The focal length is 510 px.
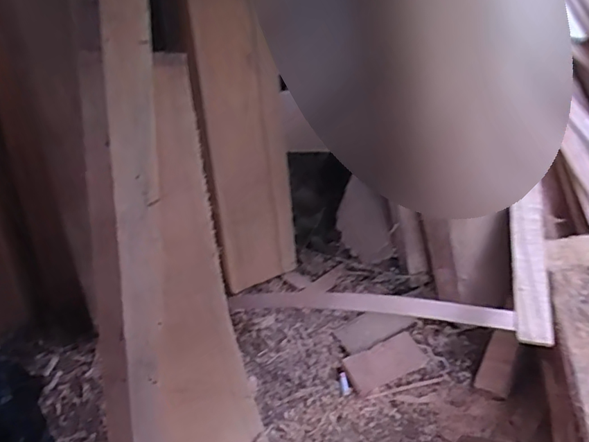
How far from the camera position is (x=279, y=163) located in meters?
0.766

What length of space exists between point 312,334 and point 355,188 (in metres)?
0.259

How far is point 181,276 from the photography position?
0.521 m

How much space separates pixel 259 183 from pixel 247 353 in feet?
0.828

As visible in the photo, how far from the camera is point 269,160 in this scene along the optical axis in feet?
2.476

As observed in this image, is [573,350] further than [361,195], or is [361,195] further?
[361,195]

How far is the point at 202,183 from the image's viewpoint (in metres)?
0.515

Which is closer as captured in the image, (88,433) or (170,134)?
(170,134)

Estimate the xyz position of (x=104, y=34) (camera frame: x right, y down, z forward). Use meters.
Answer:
(-0.170, -0.167, 0.454)

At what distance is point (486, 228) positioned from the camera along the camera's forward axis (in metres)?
0.692

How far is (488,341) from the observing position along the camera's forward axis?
2.369 ft

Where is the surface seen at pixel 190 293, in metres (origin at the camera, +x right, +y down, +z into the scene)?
(-0.109, 0.076, 0.534)

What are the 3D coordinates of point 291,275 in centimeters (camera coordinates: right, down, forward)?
(-0.5, 8.8, 82.4)

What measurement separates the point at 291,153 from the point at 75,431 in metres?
0.575

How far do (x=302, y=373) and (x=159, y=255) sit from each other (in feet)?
1.020

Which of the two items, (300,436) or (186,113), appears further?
(300,436)

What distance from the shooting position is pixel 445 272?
0.734 metres

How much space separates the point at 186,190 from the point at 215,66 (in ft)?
0.696

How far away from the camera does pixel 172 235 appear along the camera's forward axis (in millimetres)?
503

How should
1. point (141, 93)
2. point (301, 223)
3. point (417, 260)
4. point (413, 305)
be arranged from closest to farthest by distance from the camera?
point (141, 93)
point (413, 305)
point (417, 260)
point (301, 223)

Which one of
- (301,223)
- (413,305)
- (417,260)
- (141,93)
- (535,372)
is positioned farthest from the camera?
(301,223)

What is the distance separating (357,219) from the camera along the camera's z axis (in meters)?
0.863

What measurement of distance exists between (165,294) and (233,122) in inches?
11.02
